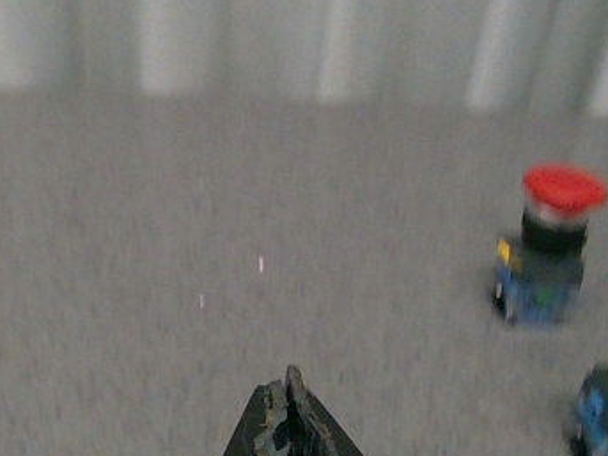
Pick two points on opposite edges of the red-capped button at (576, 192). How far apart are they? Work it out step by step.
True size ≈ 3.6 cm
Endpoints: (529, 172), (602, 204)
Size in the image = sqrt((602 - 529)^2 + (204 - 172)^2) = 80 px
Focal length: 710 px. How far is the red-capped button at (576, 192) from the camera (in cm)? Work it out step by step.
Distance = focal length * true size / size in the image = 710 * 3.6 / 80 = 31.9 cm
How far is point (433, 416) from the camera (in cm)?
30.5
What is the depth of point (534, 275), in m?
0.35
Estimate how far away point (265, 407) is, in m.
0.09
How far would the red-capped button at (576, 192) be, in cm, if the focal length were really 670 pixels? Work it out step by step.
Distance = focal length * true size / size in the image = 670 * 3.6 / 80 = 30.1 cm
